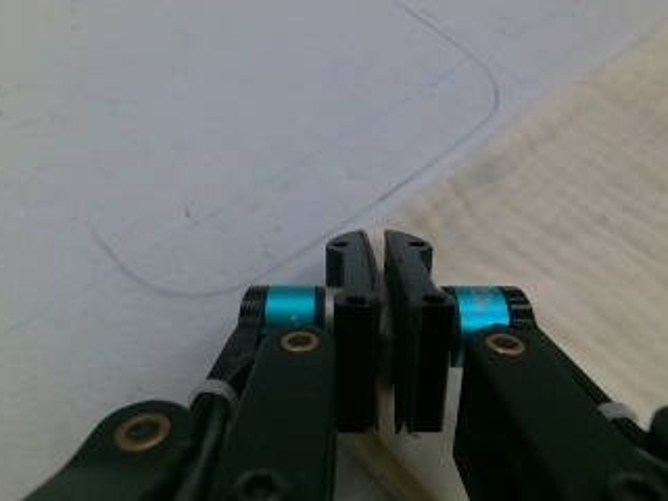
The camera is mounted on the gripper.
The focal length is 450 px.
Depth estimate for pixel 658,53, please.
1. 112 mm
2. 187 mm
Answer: 2.
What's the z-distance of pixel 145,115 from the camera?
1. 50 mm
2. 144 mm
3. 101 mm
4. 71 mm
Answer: 2.
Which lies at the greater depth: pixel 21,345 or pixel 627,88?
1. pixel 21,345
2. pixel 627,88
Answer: 2.
